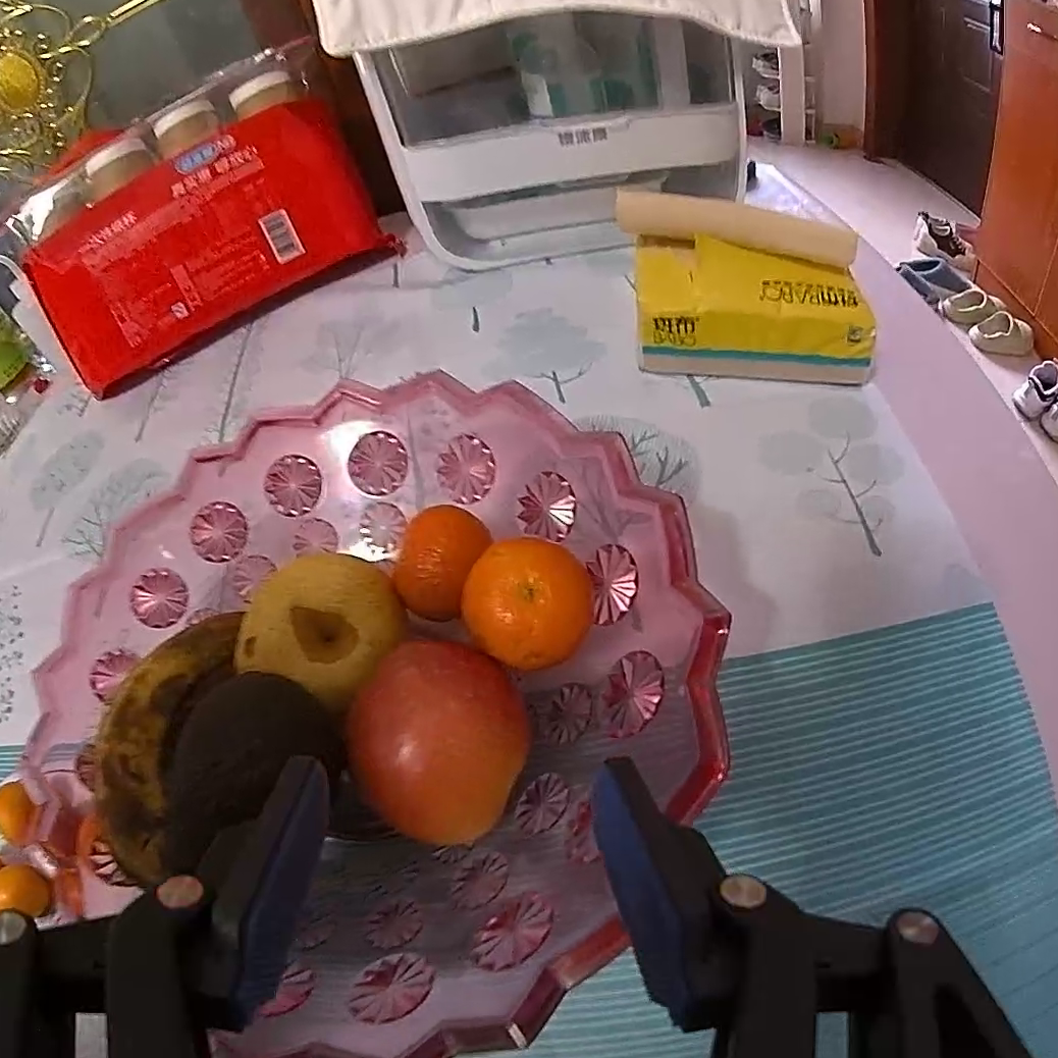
> open gripper how much for the red apple located at (437,743)?
Approximately 5.8 cm
> Depth estimate for the red apple located at (437,743), please.
Approximately 18.4 cm
> Distance of the yellow pear located at (320,636) from the lens?
Approximately 22.7 cm
> depth from camera for the yellow tissue pack located at (758,315)
Approximately 26.9 cm
